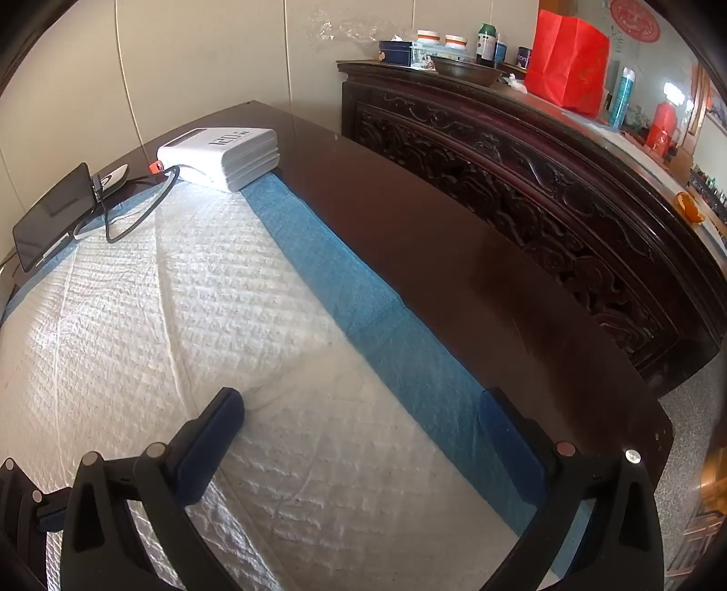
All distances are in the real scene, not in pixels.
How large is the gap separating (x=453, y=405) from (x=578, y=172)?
0.354 meters

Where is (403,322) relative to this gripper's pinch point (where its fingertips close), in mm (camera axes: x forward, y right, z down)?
(5, 19, -29)

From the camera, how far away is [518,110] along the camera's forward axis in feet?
0.903

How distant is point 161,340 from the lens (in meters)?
0.125

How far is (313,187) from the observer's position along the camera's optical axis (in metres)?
0.209

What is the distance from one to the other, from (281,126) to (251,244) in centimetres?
26.2

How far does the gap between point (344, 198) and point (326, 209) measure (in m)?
0.019

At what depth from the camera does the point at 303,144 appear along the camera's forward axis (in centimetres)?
27.0

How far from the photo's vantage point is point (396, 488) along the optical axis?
0.293 feet

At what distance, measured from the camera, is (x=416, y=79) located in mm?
389

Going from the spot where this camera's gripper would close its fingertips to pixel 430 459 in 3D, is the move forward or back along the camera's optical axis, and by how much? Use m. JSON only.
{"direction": "back", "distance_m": 0.033}

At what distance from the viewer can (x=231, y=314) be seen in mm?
136

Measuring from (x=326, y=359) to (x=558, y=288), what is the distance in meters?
0.152

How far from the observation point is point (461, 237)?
0.174m

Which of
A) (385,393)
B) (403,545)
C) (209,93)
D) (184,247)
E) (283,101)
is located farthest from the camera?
(283,101)

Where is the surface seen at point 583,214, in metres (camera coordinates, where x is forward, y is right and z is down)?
(0.275, 0.299, -0.125)

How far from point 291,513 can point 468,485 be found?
2.72 inches

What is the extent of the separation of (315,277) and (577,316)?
16.3cm

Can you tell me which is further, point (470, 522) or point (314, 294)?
point (314, 294)

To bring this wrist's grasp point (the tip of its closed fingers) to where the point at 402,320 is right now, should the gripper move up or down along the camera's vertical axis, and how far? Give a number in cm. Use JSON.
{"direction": "up", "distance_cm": 3.0}

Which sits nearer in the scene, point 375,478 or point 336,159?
point 375,478

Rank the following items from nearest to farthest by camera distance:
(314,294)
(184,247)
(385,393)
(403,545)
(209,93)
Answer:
(403,545) → (385,393) → (314,294) → (184,247) → (209,93)

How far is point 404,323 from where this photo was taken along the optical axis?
13.4 cm

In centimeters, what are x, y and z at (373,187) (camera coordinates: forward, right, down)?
(20.9, 0.9, -9.5)

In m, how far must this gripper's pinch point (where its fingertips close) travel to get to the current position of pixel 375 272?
0.060

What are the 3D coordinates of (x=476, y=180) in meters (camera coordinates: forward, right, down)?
(0.421, 0.198, -0.218)

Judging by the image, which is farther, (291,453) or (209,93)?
(209,93)
